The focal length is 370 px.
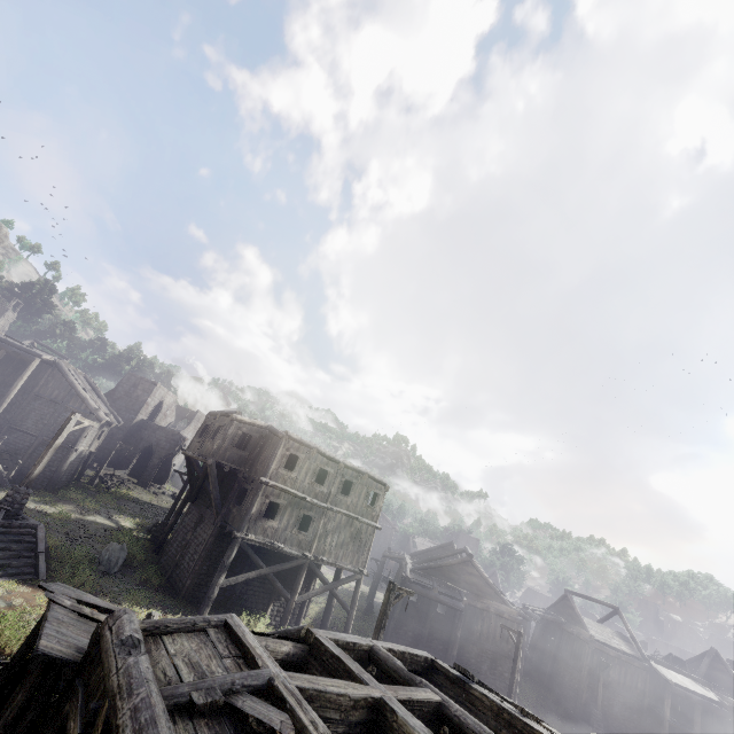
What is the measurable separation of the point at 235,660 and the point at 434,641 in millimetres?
27741

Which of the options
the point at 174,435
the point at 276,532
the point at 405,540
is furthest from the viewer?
the point at 405,540

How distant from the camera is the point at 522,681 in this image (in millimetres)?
32031

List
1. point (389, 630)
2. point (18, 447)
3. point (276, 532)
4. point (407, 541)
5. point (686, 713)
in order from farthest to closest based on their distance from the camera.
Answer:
point (407, 541), point (686, 713), point (18, 447), point (389, 630), point (276, 532)

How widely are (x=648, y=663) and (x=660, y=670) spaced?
48.4 inches

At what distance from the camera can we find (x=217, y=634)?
7.34 metres

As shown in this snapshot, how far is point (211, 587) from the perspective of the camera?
1758 cm

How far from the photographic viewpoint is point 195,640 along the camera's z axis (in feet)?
23.1

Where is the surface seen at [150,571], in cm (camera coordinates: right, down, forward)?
(-1139, 1079, 1934)

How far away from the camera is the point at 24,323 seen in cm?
7844

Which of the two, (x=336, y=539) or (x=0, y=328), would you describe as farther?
(x=0, y=328)

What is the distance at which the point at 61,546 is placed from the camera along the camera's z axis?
63.1 ft

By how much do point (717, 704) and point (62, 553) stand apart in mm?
50054

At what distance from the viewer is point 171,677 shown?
5.72 metres

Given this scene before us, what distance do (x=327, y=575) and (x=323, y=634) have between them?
38.9 meters

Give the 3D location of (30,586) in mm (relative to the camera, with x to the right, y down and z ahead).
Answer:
(-12912, 8425, 14078)

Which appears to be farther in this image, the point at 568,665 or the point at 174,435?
the point at 174,435

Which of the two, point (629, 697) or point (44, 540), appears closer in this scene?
point (44, 540)

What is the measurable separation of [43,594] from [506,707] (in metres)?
16.4

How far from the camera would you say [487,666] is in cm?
2744

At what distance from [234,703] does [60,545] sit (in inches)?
798

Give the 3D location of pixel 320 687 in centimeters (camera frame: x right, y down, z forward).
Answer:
(-81, 559, 640)

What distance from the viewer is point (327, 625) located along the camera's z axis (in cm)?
2388
